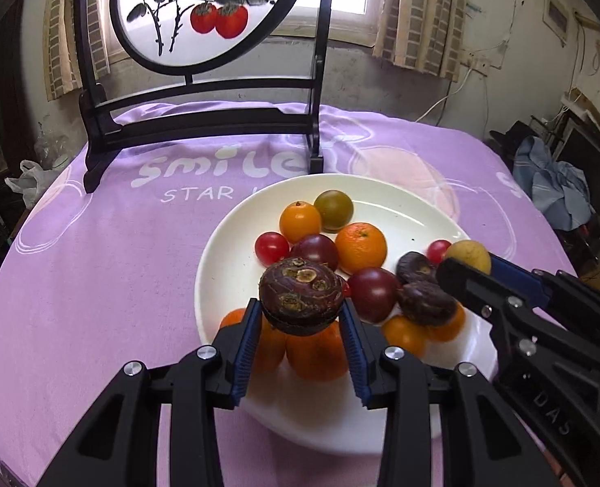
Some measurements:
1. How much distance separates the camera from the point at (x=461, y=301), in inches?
Close to 3.9 inches.
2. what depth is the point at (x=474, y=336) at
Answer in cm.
16.6 centimetres, roughly.
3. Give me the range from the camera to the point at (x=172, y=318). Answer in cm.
That's 17.6 centimetres.
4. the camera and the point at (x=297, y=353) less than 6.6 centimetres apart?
no
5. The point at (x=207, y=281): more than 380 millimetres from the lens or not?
no
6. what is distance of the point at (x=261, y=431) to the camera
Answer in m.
The point at (x=261, y=431) sits about 0.131 metres away.
